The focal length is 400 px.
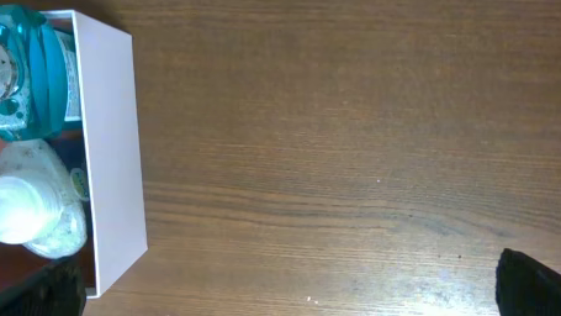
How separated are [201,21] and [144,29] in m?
0.05

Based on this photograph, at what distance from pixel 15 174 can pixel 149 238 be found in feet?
0.49

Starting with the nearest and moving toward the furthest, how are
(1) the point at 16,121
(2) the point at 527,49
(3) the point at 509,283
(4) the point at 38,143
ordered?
(3) the point at 509,283
(1) the point at 16,121
(4) the point at 38,143
(2) the point at 527,49

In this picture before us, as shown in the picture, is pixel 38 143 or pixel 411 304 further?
pixel 411 304

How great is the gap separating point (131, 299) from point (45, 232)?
0.497 feet

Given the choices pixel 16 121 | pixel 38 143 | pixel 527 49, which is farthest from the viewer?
pixel 527 49

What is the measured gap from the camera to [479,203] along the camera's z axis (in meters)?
0.35

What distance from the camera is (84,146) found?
0.27m

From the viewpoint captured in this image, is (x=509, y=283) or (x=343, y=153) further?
(x=343, y=153)

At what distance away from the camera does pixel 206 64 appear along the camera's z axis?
13.37 inches

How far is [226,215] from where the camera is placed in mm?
357

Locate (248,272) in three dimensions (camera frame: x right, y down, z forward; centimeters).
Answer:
(-2.9, 10.1, 36.4)

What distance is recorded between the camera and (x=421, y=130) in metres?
0.34

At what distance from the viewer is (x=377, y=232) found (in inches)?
14.01

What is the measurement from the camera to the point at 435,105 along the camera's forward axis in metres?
0.34

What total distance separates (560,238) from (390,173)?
0.521 ft

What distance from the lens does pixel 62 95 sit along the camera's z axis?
0.767 feet

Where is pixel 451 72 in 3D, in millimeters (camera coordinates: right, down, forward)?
(145, -73, 335)

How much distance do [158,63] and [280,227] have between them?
178mm

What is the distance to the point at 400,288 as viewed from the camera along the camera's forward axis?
362mm

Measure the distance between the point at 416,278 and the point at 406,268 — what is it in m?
0.01

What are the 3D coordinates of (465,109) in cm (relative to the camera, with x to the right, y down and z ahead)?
(15.7, -4.2, 33.9)

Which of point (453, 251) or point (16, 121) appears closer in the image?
point (16, 121)
